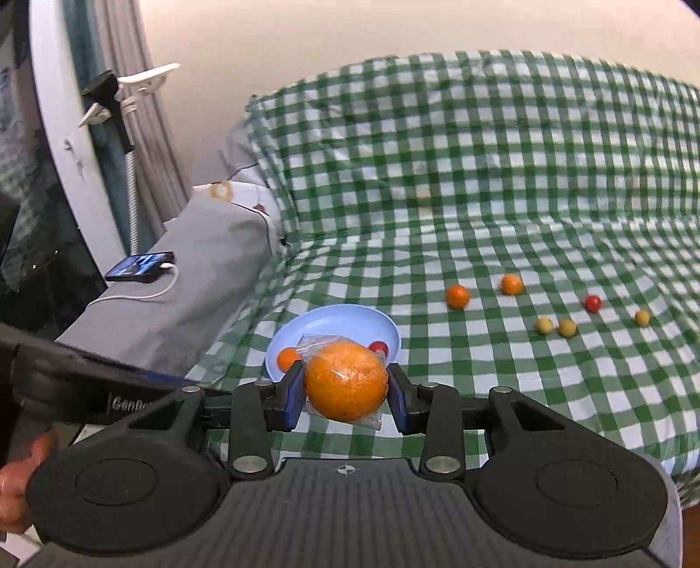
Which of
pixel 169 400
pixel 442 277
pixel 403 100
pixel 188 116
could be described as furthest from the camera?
pixel 188 116

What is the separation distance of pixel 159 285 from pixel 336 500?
500mm

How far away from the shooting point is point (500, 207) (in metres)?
0.713

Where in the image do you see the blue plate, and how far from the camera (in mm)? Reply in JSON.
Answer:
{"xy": [332, 321], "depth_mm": 532}

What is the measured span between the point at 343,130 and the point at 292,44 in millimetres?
386

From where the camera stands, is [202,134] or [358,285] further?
[202,134]

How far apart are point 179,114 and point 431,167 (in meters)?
0.913

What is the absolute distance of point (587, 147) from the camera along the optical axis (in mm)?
581

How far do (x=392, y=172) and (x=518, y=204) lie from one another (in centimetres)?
31.8

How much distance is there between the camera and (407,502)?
47 millimetres

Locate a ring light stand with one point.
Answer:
[132, 193]

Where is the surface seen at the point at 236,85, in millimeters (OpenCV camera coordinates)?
(-356, -671, 867)

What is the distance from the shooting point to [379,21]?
0.682 meters

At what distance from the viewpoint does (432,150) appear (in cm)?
69.4

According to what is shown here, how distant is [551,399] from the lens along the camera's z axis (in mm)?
328

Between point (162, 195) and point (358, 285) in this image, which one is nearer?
point (358, 285)

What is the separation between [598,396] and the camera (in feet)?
0.987

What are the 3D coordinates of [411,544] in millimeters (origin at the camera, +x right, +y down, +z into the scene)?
(10, 37, 37)

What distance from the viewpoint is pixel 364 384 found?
11.8cm
